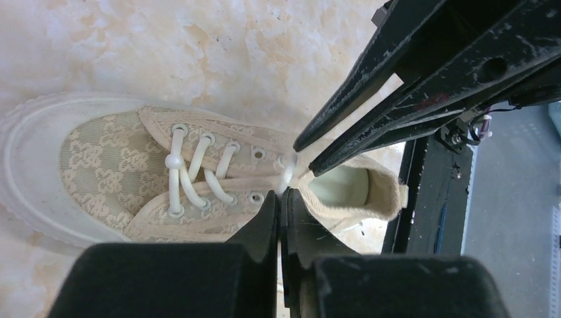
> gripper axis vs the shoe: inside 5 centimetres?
no
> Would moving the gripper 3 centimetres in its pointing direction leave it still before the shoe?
no
